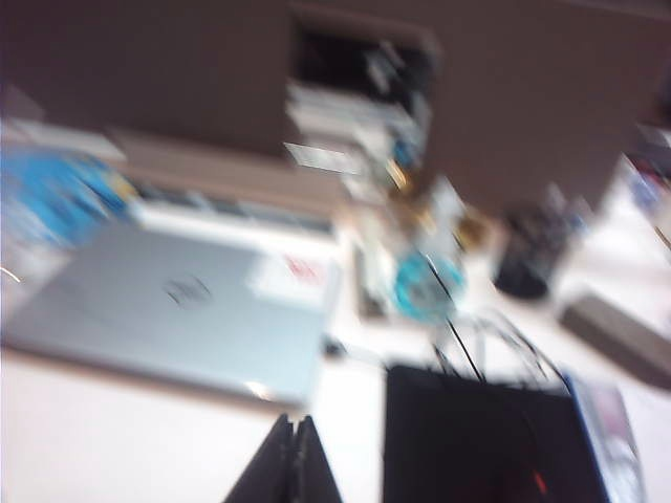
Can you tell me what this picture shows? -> A blurry view of a cluttered white desk with a closed grey laptop, a black flat object, cables, a blue plastic-looking item and assorted small things near a dark wall or panel, with a dark gripper tip at the bottom edge.
From the camera's viewpoint, is the point at pixel (179, 304) closer in than the spot at (334, 92)? -> Yes.
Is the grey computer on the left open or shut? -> Shut.
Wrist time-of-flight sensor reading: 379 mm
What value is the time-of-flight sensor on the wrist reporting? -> 379 mm
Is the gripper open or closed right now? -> It looks closed.
Which is the more distant of the spot at (513, 255) and the spot at (516, 373)? -> The spot at (513, 255).
Check the photo: how much farther is the spot at (636, 171) than the spot at (491, 278)? Roughly is fine. Don't use digits. -> Four hundred four millimetres.
